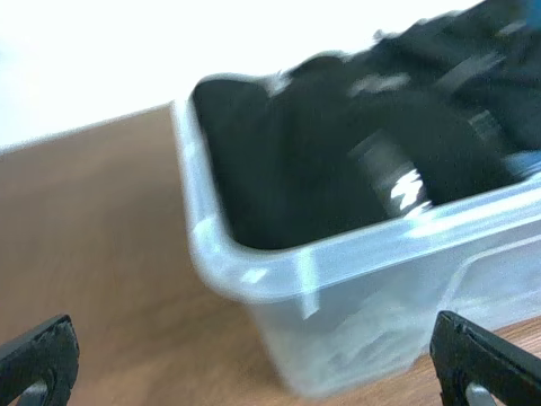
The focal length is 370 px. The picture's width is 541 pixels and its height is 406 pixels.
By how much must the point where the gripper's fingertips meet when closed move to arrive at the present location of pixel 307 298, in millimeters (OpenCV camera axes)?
(18, 1, 42)

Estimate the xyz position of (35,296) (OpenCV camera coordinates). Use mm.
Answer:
(-196, 77, 295)

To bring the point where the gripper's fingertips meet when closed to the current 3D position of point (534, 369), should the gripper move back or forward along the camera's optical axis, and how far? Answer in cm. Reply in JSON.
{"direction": "back", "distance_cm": 3.0}

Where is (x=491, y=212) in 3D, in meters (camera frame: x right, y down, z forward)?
(0.072, 0.003, 0.120)

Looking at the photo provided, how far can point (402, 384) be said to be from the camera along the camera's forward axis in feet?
0.682

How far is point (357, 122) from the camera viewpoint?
167 mm

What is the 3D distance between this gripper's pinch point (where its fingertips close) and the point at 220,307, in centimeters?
17.7

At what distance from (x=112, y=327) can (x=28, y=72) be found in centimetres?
41.3

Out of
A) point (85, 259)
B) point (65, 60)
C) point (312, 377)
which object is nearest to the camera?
point (312, 377)

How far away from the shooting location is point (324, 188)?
0.507 ft

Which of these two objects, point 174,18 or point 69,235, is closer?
point 69,235

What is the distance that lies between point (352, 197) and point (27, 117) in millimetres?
548

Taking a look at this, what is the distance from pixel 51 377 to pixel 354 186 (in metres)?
0.119

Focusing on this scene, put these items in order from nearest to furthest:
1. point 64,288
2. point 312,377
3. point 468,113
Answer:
point 312,377
point 468,113
point 64,288

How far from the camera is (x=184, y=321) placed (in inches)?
10.13

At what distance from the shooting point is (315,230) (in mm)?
148

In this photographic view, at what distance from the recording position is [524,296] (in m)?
0.199

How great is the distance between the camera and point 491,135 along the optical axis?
214 millimetres

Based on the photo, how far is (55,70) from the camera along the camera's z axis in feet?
1.629

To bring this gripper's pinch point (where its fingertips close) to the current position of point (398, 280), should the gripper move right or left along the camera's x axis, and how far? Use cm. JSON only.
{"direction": "right", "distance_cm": 5.5}

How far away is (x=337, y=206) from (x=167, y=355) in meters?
0.165

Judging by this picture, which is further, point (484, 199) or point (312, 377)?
point (312, 377)

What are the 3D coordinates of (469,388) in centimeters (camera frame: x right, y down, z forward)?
(4.5, 4.2, 8.4)

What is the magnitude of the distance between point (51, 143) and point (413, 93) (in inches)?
20.10

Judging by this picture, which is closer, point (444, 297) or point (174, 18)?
point (444, 297)

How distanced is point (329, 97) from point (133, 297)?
0.208 meters

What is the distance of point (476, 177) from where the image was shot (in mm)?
146
